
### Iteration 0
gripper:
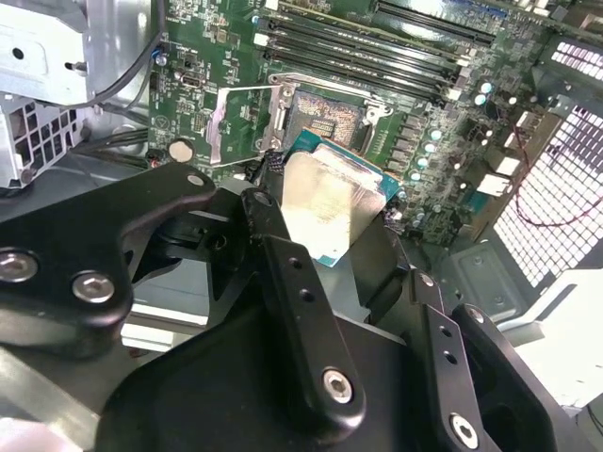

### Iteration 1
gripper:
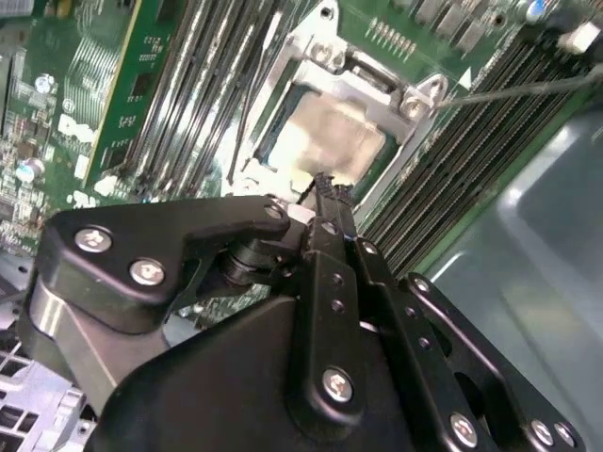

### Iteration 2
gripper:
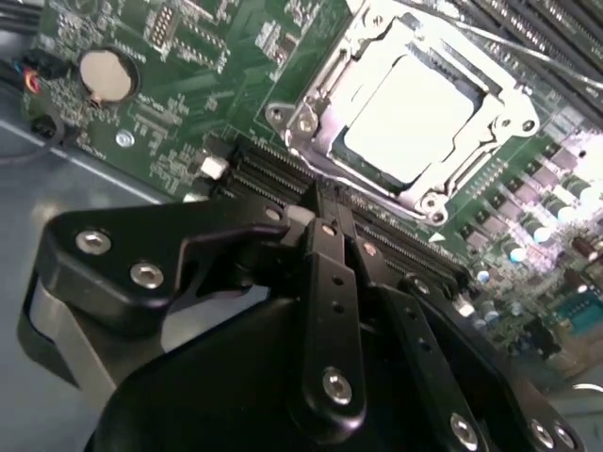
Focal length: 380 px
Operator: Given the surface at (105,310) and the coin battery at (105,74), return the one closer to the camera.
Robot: Pretty sure it's the surface at (105,310).
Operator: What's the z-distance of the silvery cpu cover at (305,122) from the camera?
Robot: It's roughly 15.7 centimetres from the lens.
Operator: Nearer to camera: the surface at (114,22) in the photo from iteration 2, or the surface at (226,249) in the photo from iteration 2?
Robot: The closer one is the surface at (226,249) in the photo from iteration 2.
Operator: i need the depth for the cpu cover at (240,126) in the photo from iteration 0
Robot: Its depth is about 31.4 centimetres.
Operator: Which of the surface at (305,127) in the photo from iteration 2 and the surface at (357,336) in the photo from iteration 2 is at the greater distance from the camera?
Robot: The surface at (305,127) in the photo from iteration 2 is further.
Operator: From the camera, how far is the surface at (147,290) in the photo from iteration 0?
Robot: 24.2 centimetres or so.
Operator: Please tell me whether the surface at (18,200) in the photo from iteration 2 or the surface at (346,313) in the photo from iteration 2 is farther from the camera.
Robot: The surface at (18,200) in the photo from iteration 2 is more distant.
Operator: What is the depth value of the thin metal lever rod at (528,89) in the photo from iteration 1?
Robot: 15.9 centimetres, roughly.
